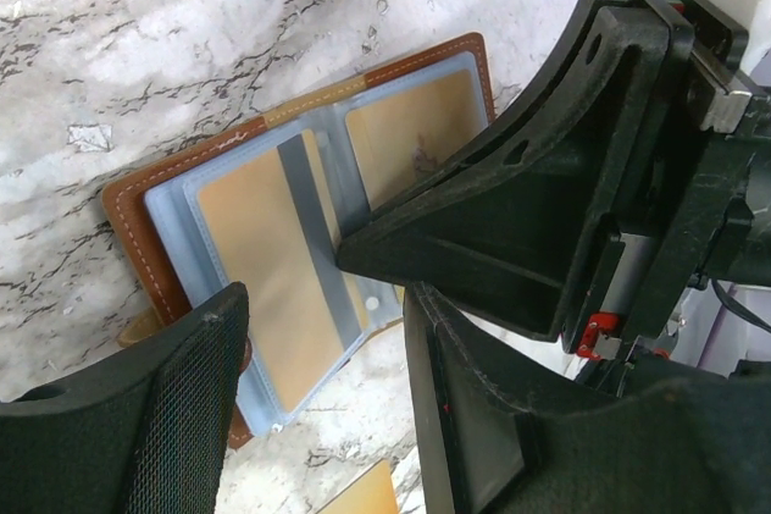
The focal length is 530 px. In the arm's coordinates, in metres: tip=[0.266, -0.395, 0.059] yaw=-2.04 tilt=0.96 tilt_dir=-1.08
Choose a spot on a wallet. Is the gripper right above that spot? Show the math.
Wallet: pixel (237, 211)
Going straight down, the gripper lands at: (262, 272)
Gap right in the image ≈ -0.009 m
Gap up in the image ≈ 0.021 m
Image right, in the arm's axes = (cos(yaw), sin(yaw)) = (cos(-2.04), sin(-2.04)) = (-0.452, -0.892)
Image up, in the arm's axes = (-sin(yaw), cos(yaw)) = (0.892, -0.452)
Move = gap right * image right + gap up * image up = -0.009 * (-0.452, -0.892) + 0.021 * (0.892, -0.452) = (0.023, -0.001) m
Goal = tip + move = (0.266, -0.395) + (0.023, -0.001) = (0.289, -0.396) m
Length of the move = sqrt(0.023^2 + (-0.001)^2) = 0.023 m
Lined up (within 0.02 m)? 0.023 >= 0.02, so no
